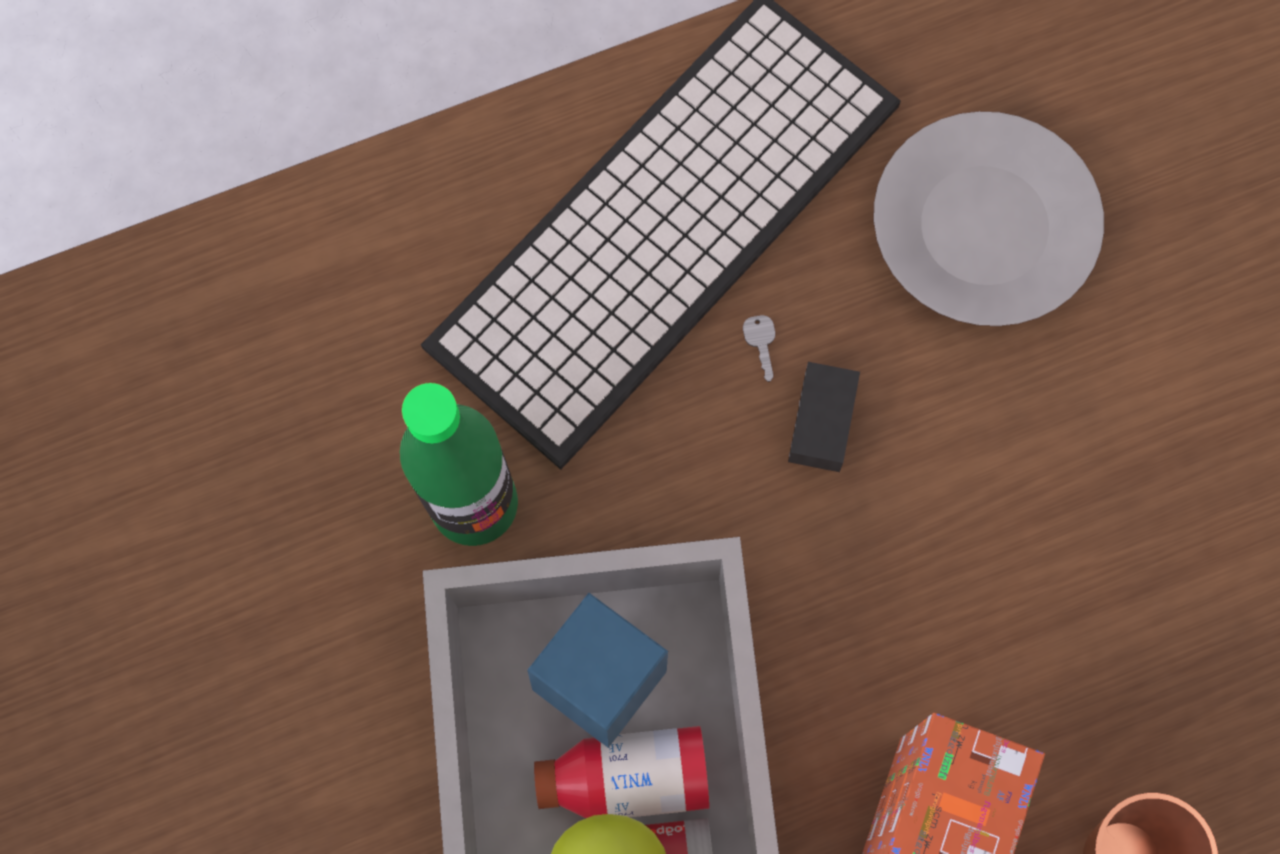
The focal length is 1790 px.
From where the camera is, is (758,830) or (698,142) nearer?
(758,830)

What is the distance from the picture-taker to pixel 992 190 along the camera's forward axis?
1261 mm

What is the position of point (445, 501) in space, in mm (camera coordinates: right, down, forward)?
(-117, 45, 1075)

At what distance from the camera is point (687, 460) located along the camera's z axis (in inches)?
47.91

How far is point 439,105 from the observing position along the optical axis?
2.178 m

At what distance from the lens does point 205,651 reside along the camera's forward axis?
1.188 meters

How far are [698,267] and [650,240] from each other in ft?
0.129

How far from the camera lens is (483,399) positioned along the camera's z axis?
1218 mm

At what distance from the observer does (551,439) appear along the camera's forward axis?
120.6cm

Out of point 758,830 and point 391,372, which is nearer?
point 758,830

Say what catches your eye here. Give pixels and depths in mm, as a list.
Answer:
- bottle [628,775]: 1108 mm

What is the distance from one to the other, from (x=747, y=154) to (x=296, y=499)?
0.393 meters

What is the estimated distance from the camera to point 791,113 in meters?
1.265

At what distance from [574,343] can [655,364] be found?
5.7 centimetres

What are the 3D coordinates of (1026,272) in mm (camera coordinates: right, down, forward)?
(268, -107, 1244)

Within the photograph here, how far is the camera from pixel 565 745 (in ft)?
3.822

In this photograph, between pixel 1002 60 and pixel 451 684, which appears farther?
pixel 1002 60

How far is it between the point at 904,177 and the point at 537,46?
103.4 centimetres
